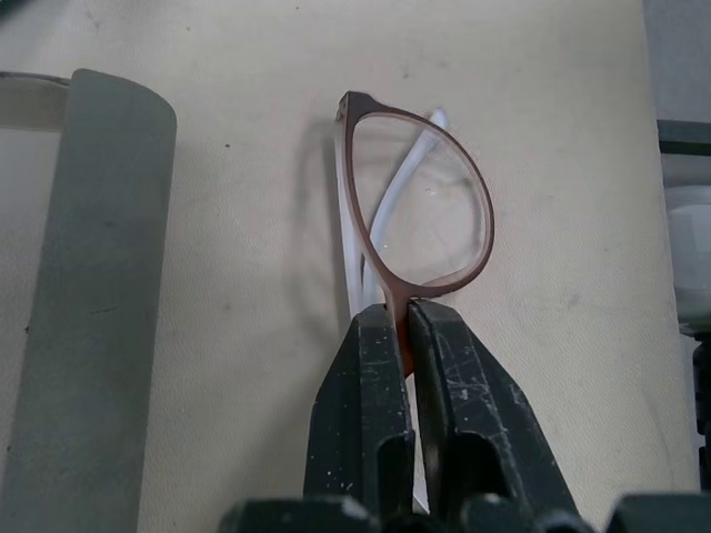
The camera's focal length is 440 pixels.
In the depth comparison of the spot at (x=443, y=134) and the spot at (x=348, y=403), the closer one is the spot at (x=348, y=403).
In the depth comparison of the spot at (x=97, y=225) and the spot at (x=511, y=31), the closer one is the spot at (x=97, y=225).
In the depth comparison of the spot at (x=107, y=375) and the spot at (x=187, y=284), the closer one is the spot at (x=107, y=375).
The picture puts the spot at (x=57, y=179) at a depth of 9.6 centimetres.
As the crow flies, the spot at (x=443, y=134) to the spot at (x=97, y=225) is 10.3 centimetres.
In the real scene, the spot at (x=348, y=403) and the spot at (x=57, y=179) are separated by 8.2 centimetres, point to point.
